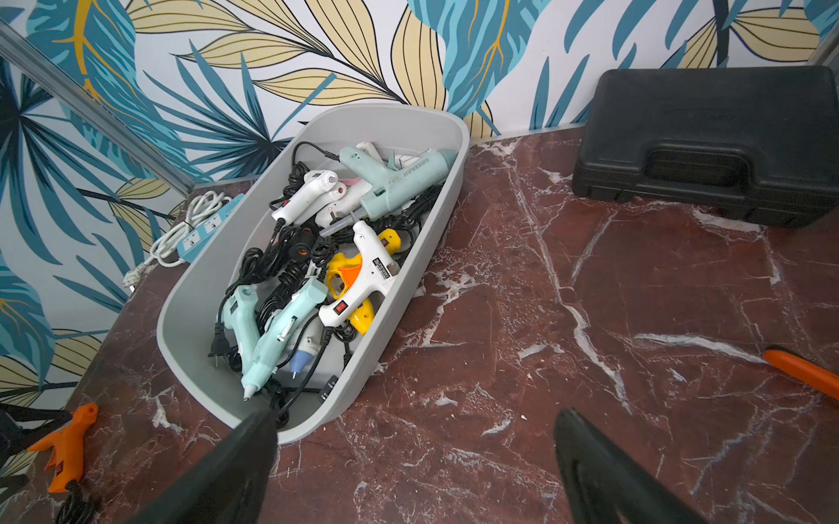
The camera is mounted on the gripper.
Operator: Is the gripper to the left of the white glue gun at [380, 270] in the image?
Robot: no
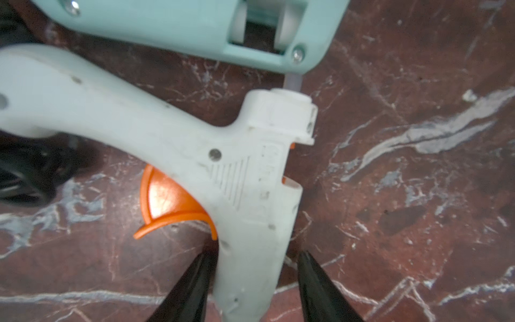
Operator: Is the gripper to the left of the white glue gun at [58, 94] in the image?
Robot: no
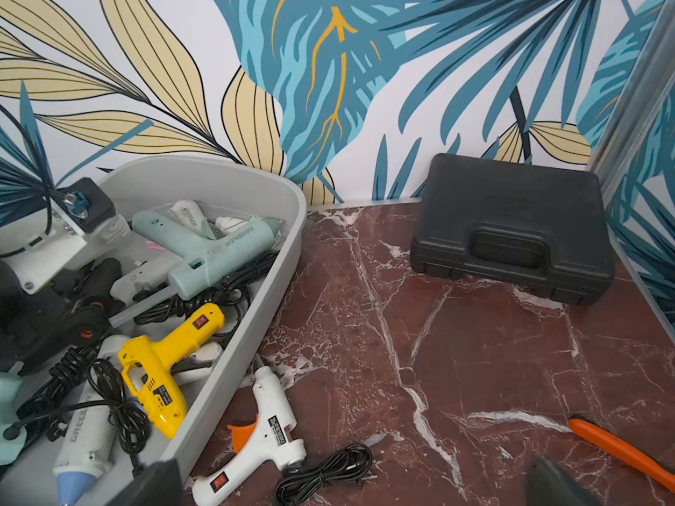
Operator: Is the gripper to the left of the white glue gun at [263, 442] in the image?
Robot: no
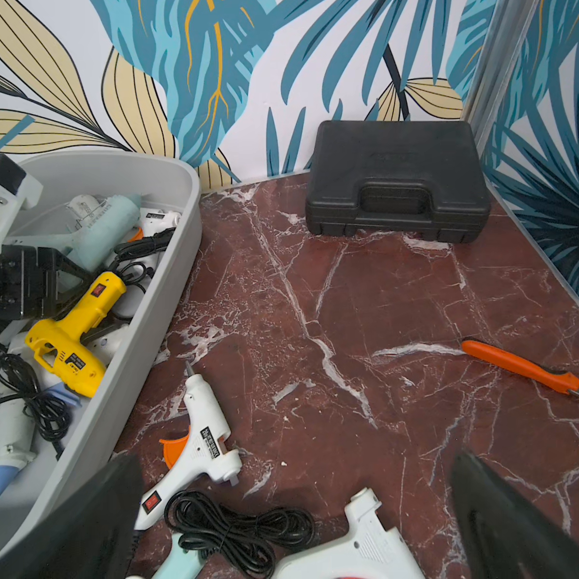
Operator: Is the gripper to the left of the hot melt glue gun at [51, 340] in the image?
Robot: no
